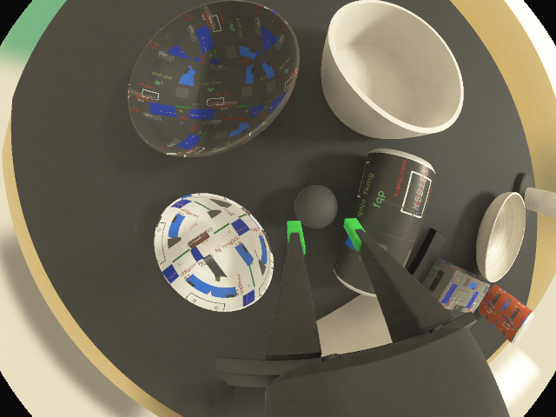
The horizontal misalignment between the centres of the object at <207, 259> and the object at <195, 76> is 160 mm.
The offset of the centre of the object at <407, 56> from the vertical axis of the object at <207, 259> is 240 mm.
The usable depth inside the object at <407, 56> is 68 mm.
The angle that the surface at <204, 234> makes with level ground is 0 degrees.
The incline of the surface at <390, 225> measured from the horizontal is 22 degrees.
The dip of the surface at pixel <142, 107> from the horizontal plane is 78 degrees.
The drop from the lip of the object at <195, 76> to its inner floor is 69 mm.
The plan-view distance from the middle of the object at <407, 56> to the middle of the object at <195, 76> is 154 mm.
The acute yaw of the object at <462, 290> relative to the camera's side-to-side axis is 21 degrees.
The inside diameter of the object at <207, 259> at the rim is 120 mm.
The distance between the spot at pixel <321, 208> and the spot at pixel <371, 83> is 143 mm.
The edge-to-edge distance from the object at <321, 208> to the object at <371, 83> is 62 mm.
